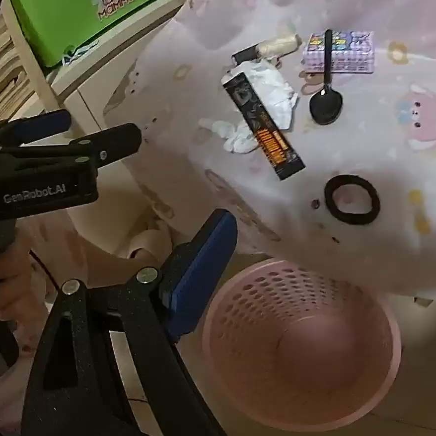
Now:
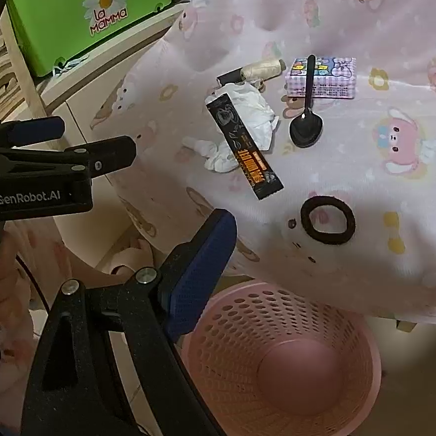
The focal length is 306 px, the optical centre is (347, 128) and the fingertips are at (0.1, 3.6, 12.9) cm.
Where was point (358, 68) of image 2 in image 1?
[376, 42]
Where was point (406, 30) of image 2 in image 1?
[425, 3]
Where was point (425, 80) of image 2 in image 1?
out of view
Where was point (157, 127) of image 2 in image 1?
[172, 109]
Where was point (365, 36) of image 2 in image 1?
[383, 9]
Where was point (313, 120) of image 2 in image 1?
[333, 97]
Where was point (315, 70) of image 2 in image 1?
[333, 45]
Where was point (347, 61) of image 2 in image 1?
[365, 35]
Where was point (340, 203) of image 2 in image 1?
[364, 182]
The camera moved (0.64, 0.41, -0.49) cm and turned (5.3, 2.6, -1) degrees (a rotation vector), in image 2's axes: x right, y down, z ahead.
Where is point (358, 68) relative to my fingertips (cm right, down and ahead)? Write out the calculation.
Match in image 1: (376, 42)
Lens distortion: small
With the camera's turn undone = (376, 42) rotated by (-5.3, -2.6, 1) degrees = (363, 72)
Disparity in x = 363 − 358 = 5 px, too small to triangulate
Depth by eye ≈ 35.7 cm
Right of the camera = (x − centre x) × depth ÷ focal length = (358 − 347) × 35.7 ÷ 306 = 1.3 cm
Down from the camera = (y − centre y) × depth ÷ focal length = (68 − 128) × 35.7 ÷ 306 = -7.0 cm
From the fingertips = (right, down, depth) − fingertips = (1.3, -7.0, 35.7) − (0.1, 3.6, 12.9) = (1.2, -10.6, 22.8) cm
If I closed now, would that point be between the fingertips? no
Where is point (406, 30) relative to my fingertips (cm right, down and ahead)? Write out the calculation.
Match in image 1: (425, 3)
Lens distortion: too large to triangulate
Depth by eye ≈ 31.5 cm
Right of the camera ≈ 6.4 cm
Down from the camera ≈ -10.5 cm
From the fingertips = (right, down, depth) − fingertips = (6.4, -10.5, 31.5) − (0.1, 3.6, 12.9) = (6.3, -14.1, 18.6) cm
If I closed now, would that point be between the fingertips? no
